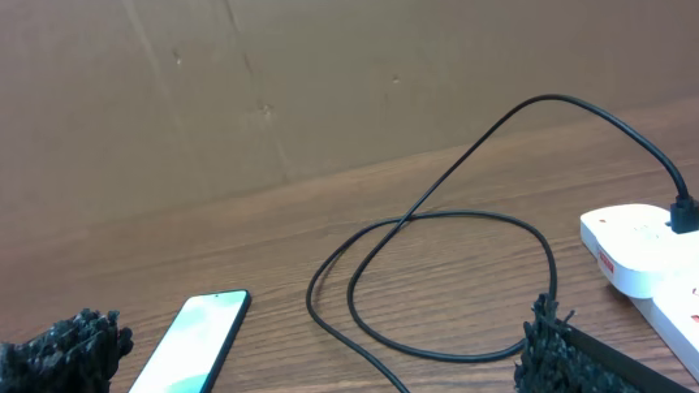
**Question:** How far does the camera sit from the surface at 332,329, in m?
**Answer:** 0.330 m

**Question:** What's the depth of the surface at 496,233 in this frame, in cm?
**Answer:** 42.1 cm

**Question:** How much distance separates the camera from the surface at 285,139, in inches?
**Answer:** 25.0 in

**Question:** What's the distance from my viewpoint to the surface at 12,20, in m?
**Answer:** 0.572 m

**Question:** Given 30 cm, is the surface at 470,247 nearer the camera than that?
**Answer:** no

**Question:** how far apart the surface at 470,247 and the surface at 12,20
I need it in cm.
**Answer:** 69.7 cm

